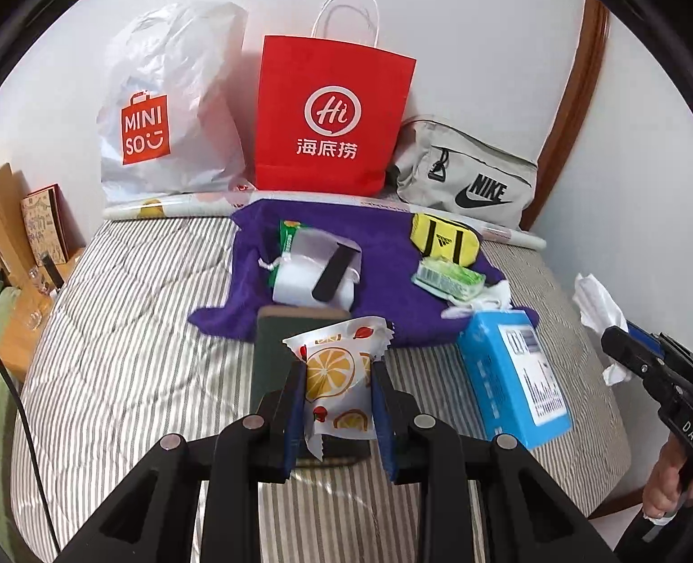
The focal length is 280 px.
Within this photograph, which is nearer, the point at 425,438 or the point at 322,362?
the point at 425,438

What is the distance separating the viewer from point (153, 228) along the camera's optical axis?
0.34 meters

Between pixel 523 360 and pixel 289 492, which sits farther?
pixel 523 360

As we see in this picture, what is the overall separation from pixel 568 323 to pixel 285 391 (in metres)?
0.54

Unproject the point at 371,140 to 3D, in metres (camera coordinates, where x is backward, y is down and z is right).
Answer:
(-0.408, -0.230, 0.041)

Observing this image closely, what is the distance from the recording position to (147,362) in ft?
0.69

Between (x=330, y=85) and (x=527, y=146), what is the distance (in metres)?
0.56

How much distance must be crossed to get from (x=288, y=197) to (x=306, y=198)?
0.03 m

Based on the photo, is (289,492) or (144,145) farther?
(144,145)

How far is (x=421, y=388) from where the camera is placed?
0.26 metres

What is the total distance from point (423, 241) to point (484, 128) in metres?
0.40

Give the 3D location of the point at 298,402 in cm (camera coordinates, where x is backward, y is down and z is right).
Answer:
(-9.8, 4.6, -1.8)

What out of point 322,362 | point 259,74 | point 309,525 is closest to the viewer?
point 322,362

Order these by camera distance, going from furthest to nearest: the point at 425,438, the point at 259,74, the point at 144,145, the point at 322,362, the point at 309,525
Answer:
the point at 259,74, the point at 144,145, the point at 309,525, the point at 322,362, the point at 425,438

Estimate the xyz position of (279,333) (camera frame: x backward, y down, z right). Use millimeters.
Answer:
(-198, 38, -49)

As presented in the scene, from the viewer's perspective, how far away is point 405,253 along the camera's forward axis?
395 mm

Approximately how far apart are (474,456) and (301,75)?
1.441 feet

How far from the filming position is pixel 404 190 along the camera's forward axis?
498 millimetres

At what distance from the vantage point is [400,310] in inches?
12.43

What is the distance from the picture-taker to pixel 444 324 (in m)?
0.28

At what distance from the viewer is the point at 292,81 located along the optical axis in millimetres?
316

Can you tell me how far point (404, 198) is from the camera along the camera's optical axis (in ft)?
1.64

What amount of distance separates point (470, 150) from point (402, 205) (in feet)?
0.61
